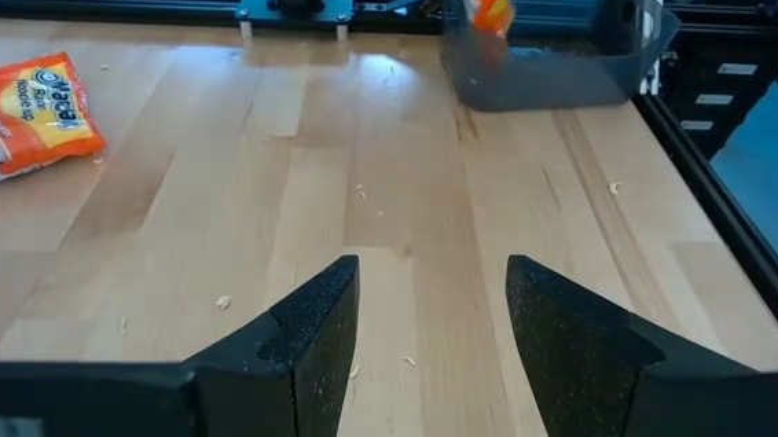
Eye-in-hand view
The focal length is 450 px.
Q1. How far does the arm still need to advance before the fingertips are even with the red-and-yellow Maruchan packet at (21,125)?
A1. Around 23.3 centimetres to go.

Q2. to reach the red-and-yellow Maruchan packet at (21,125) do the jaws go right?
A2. no

